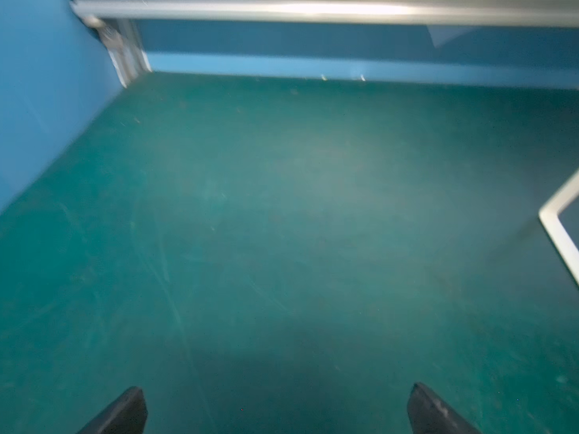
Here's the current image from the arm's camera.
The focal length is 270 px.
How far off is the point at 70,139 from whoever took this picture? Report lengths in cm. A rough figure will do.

Roughly 31 cm.

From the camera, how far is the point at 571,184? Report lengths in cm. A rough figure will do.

About 19 cm from the camera.

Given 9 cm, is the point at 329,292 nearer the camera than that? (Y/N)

N

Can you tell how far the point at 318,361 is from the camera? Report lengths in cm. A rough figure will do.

14 cm from the camera.

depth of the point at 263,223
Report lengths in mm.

About 203 mm from the camera.

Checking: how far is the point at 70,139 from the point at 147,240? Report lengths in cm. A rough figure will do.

Around 23 cm.

